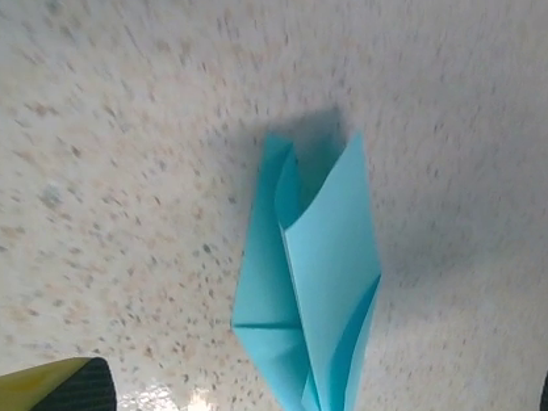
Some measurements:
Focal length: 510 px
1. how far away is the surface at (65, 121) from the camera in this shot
202 millimeters
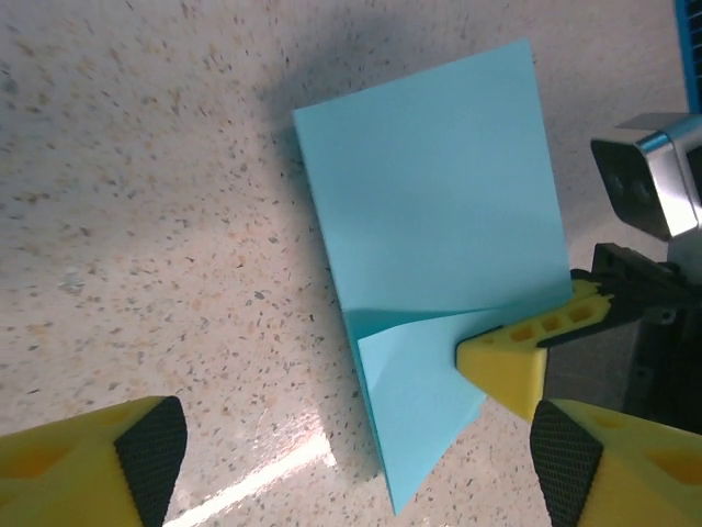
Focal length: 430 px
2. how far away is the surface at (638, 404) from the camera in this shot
168 millimeters
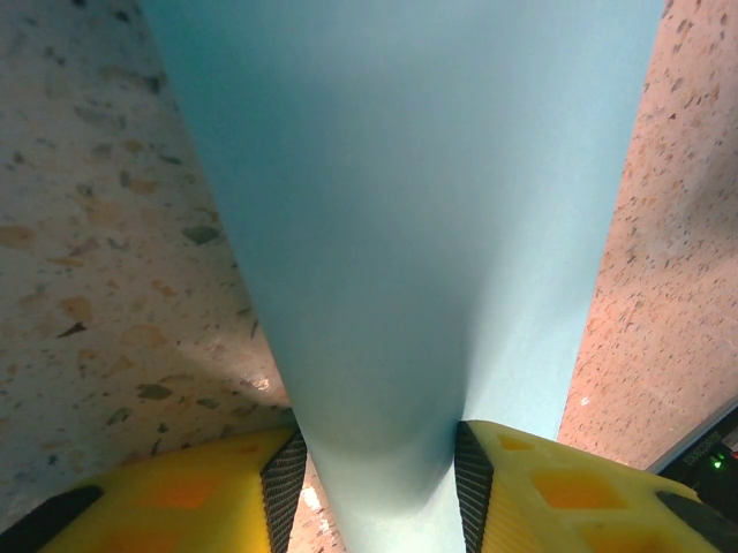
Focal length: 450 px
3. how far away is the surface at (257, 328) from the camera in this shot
72 millimeters
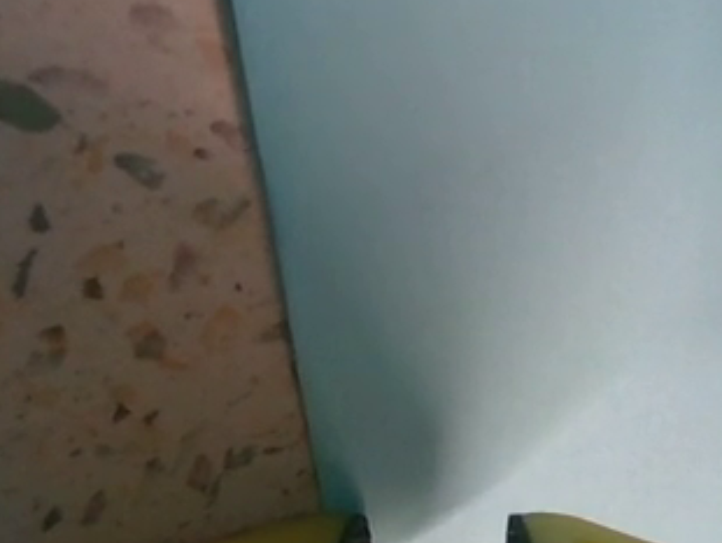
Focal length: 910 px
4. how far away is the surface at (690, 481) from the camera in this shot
124 millimeters
